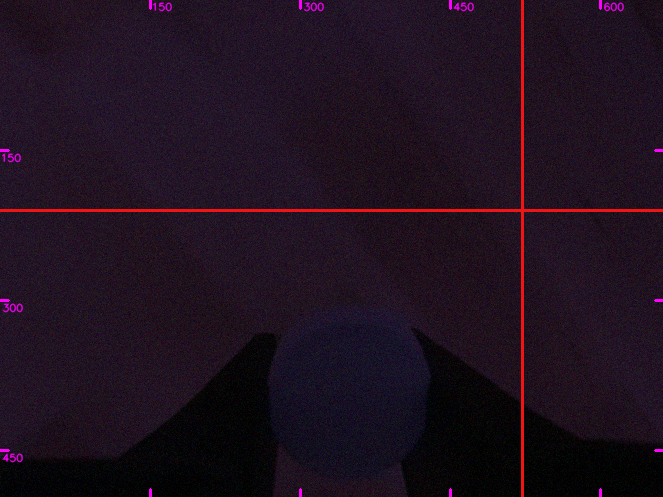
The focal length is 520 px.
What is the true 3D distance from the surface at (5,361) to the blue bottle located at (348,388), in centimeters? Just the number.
12.5
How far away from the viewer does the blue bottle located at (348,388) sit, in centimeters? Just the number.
8.3
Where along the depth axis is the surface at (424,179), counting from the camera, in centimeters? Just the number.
16.9
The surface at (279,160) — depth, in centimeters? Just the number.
16.0
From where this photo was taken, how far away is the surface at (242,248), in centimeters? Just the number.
16.1
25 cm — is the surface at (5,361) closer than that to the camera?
Yes.
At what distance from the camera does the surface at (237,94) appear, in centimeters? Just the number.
15.5
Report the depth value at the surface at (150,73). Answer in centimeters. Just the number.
15.0
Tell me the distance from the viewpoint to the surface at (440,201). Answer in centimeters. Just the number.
17.1
